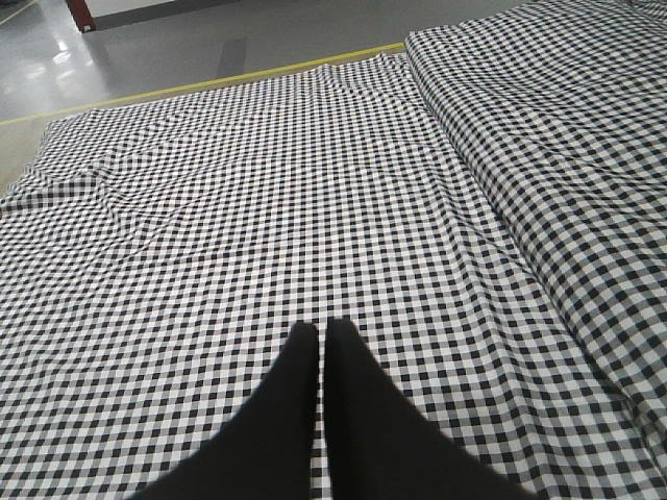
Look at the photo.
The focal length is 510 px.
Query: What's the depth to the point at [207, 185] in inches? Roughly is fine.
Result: 41 in
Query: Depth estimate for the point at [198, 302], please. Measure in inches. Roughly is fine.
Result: 30 in
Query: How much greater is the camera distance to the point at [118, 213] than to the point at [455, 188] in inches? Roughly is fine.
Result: 5 in
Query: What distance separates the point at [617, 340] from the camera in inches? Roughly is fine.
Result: 20 in
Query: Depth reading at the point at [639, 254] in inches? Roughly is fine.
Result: 22 in
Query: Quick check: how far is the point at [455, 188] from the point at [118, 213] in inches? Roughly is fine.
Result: 25 in
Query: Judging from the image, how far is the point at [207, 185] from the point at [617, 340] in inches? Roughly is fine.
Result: 30 in
